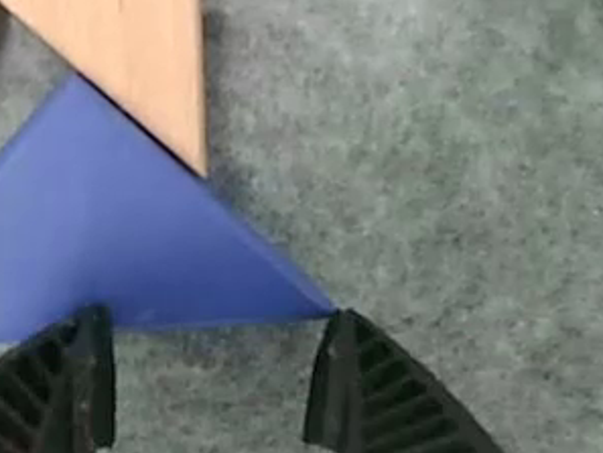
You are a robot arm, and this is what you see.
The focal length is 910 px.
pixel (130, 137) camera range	11 cm
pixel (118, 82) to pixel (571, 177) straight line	7 cm
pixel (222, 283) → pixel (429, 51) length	4 cm
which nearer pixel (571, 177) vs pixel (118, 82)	pixel (118, 82)
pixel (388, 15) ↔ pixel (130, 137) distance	4 cm
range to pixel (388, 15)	13 cm
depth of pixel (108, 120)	11 cm
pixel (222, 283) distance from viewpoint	12 cm
